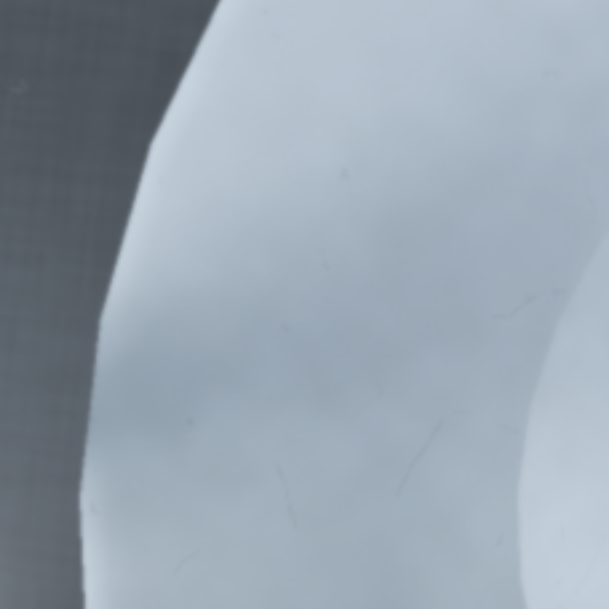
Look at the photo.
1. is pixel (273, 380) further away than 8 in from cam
No.
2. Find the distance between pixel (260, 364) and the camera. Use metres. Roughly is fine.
That's 0.10 m.
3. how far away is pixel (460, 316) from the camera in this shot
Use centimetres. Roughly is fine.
10 cm, roughly.
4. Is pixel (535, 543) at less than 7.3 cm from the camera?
No.
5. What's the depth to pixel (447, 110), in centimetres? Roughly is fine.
10 cm, roughly.
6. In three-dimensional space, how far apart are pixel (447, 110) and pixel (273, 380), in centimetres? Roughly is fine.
Around 4 cm.
